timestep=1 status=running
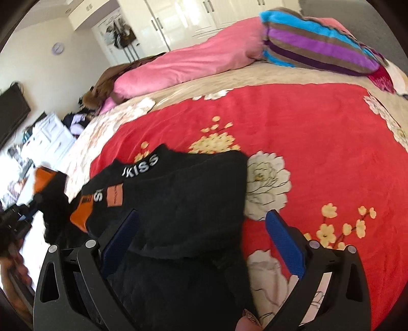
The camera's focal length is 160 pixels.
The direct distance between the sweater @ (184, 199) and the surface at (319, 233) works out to 18.4 centimeters.
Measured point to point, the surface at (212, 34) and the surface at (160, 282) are 264.8 centimeters apart.
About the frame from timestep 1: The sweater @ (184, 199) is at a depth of 21.6 centimeters.
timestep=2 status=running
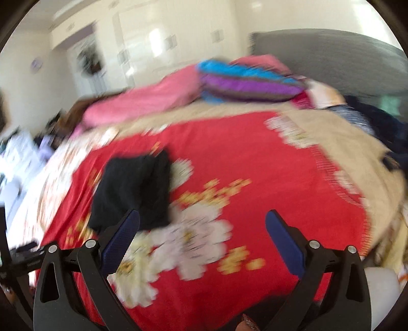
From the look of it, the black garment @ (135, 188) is 29.2 centimeters from the camera.
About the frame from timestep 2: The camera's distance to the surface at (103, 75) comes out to 226.7 centimeters.
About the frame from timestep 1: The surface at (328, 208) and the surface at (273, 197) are 7.8 centimeters apart.
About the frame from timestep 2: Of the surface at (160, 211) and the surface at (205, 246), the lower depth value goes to the surface at (205, 246).
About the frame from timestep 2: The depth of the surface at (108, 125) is 89.4 centimeters.
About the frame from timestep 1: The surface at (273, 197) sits 18.5 centimeters from the camera.
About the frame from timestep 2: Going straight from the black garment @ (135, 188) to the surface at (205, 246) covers 17.4 centimeters.
